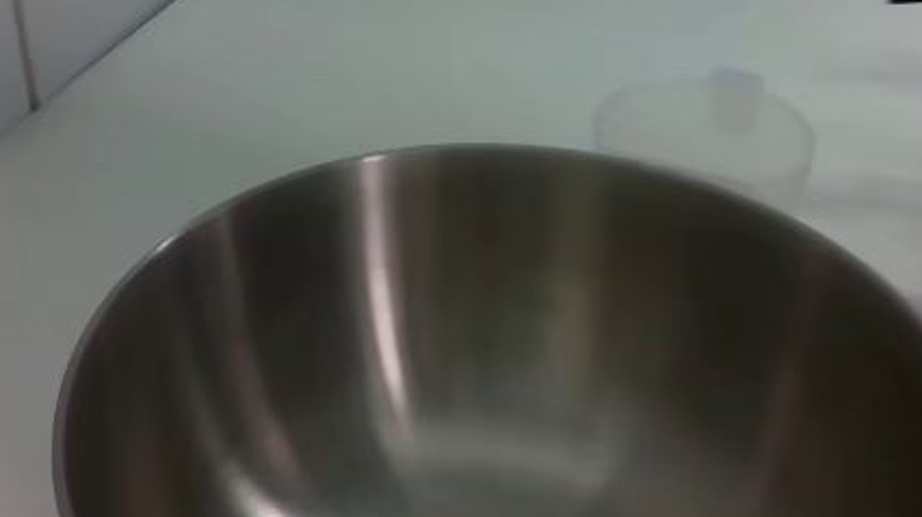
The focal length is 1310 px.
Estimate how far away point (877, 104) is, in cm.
58.8
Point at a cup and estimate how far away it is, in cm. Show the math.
Position in the image: (708, 128)
Opposite edges: (616, 93), (812, 155)
Apparent size = √((812 - 616)² + (155 - 93)²) = 206 px
Real size ≈ 8.9 cm
Distance from the camera = focal length × real size / apparent size = 1310 × 8.9 / 206 = 56.6 cm
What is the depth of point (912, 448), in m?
0.339
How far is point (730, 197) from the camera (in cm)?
40.3
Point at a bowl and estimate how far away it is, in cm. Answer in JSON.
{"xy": [542, 409], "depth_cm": 42.9}
